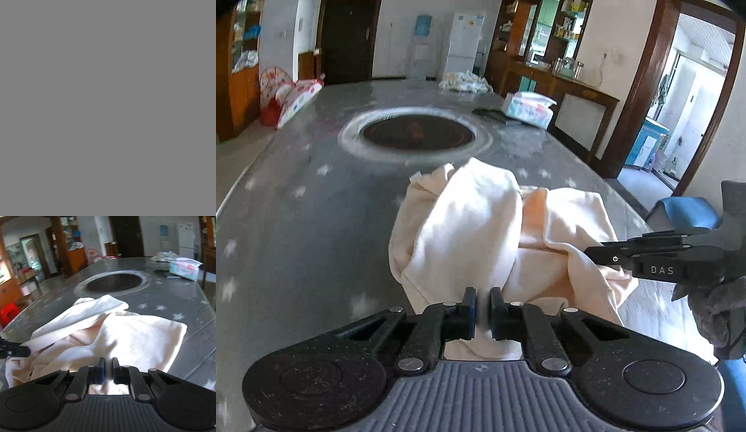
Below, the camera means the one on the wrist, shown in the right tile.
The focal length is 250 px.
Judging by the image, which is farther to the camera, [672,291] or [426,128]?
[426,128]

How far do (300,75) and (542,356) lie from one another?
409.6 cm

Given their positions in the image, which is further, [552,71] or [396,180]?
[552,71]

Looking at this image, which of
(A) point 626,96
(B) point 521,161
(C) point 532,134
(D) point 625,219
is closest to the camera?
(D) point 625,219

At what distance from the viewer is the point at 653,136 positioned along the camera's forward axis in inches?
91.21

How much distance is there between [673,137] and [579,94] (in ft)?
8.554

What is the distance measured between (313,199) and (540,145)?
1.506 ft

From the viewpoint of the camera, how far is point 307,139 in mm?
370

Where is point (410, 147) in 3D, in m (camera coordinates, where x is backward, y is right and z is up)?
(-0.398, -0.126, 0.147)

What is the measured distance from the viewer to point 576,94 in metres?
1.607

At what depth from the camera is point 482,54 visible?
3.508 m

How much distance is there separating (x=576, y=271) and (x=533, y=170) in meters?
0.267

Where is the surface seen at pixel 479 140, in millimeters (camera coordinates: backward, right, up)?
(-470, -8, 185)

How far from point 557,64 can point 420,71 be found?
2.685m

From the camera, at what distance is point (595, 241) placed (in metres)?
0.228

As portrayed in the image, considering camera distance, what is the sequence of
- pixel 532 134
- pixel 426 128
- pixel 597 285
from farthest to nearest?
pixel 532 134 > pixel 426 128 > pixel 597 285

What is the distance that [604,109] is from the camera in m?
1.906

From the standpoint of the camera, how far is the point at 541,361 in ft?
0.197

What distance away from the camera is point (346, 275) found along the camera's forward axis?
0.195 metres

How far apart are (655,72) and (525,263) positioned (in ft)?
7.765

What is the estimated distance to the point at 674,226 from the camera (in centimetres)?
79.8

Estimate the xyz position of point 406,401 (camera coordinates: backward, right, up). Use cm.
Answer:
(-4.4, -1.7, -3.8)

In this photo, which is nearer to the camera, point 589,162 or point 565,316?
point 565,316
